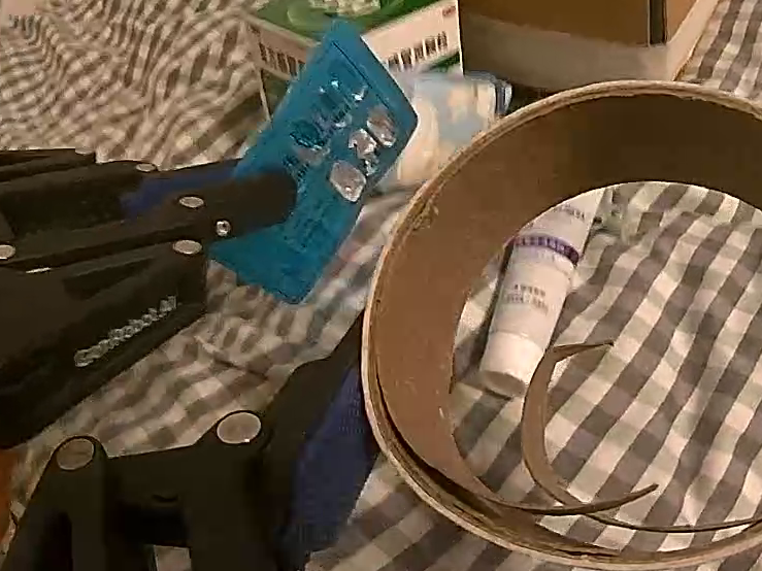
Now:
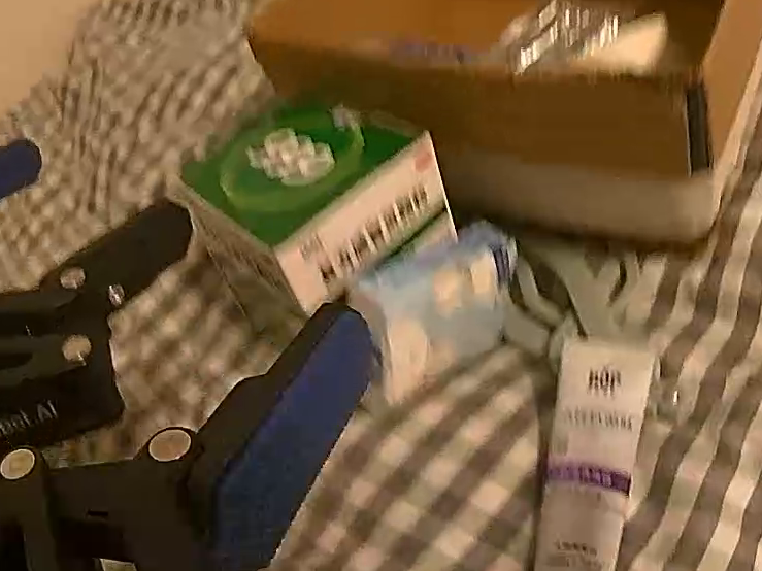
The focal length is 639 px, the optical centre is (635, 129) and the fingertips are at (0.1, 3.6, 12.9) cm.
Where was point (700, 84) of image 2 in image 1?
out of view
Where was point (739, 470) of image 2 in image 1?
[666, 268]
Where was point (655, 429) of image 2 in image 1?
[602, 238]
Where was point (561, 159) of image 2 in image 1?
[553, 26]
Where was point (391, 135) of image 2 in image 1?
out of view
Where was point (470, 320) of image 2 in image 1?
[472, 125]
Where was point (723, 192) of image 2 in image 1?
[676, 77]
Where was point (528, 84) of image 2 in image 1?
out of view
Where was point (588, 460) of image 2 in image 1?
[547, 234]
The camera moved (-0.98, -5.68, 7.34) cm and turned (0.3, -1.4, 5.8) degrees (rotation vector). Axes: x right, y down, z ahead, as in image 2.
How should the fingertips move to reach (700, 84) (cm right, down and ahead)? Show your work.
Same point in image 1: out of view, so can't triangulate
Estimated depth ≈ 20.1 cm
Right of the camera = (x - centre x) × depth / focal length = (700 - 635) × 20.1 / 639 = 2.0 cm
Down from the camera = (y - centre y) × depth / focal length = (84 - 129) × 20.1 / 639 = -1.4 cm
Offset = (right, down, depth) - fingertips = (2.0, -1.4, 20.1) - (0.1, 3.6, 12.9) = (1.9, -5.0, 7.2) cm
Between the fingers? no
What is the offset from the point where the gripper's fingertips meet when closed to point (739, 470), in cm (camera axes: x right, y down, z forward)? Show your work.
Same point in image 1: (666, 268)
Lens distortion: too large to triangulate
Estimated depth ≈ 19.3 cm
Right of the camera ≈ 3.6 cm
Down from the camera ≈ 11.6 cm
Offset = (right, down, depth) - fingertips = (3.6, 11.6, 19.3) - (0.1, 3.6, 12.9) = (3.5, 8.0, 6.4) cm
Between the fingers? no
